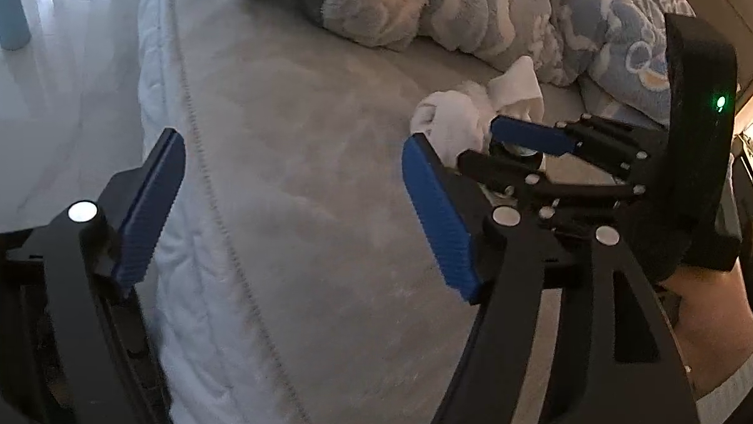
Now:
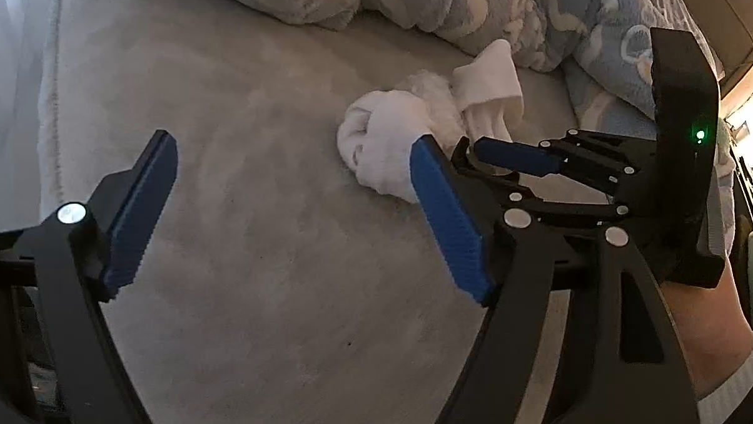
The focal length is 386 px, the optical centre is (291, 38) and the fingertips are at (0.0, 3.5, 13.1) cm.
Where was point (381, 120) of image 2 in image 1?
[443, 111]
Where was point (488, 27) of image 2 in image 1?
[515, 47]
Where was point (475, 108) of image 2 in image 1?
[506, 108]
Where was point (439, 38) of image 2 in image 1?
[476, 58]
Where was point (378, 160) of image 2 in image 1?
[442, 139]
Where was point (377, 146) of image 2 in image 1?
[441, 129]
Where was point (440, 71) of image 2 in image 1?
[479, 81]
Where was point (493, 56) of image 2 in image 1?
[519, 69]
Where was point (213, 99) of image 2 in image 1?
[320, 99]
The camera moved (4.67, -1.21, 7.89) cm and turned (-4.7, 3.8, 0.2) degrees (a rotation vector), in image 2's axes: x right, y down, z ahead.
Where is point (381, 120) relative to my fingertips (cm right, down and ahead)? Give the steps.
Same point in image 1: (443, 111)
Lens distortion: too large to triangulate
Depth by eye ≈ 19.2 cm
Right of the camera ≈ 4.6 cm
Down from the camera ≈ 4.2 cm
From the fingertips = (right, down, depth) - fingertips = (4.6, 4.2, 19.2) - (0.0, 3.5, 13.1) = (4.6, 0.7, 6.1) cm
Would closing now pinch that exact spot? no
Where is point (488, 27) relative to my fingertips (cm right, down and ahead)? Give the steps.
Same point in image 1: (515, 47)
Lens distortion: too large to triangulate
Depth by eye ≈ 31.1 cm
Right of the camera ≈ 17.5 cm
Down from the camera ≈ -1.0 cm
From the fingertips = (right, down, depth) - fingertips = (17.5, -1.0, 31.1) - (0.0, 3.5, 13.1) = (17.5, -4.5, 18.0) cm
Would closing now pinch that exact spot? no
